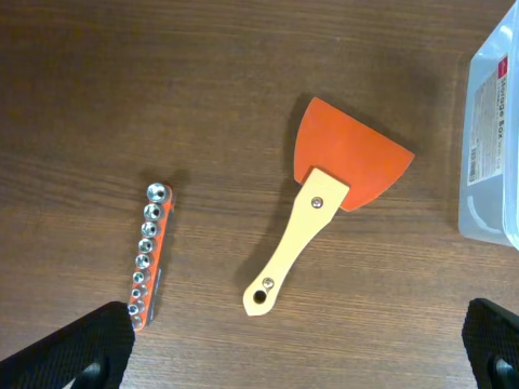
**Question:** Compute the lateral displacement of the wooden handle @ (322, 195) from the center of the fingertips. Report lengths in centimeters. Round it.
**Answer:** 2 centimeters right, roughly.

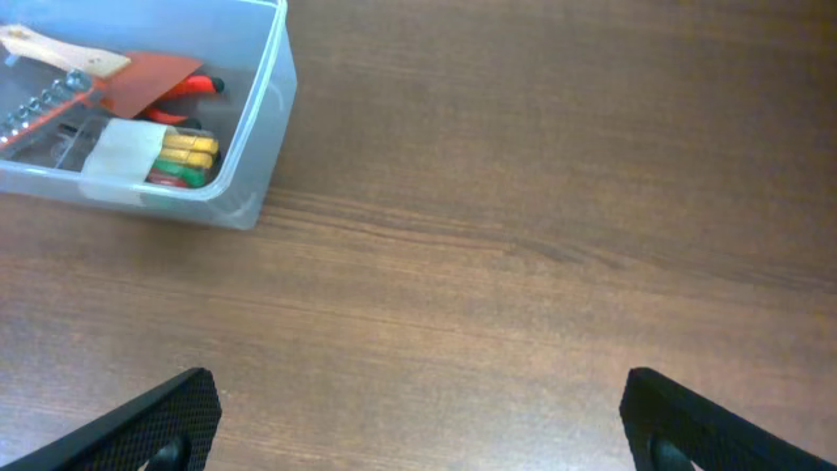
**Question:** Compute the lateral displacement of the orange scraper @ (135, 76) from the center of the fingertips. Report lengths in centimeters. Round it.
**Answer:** 26 centimeters left, roughly.

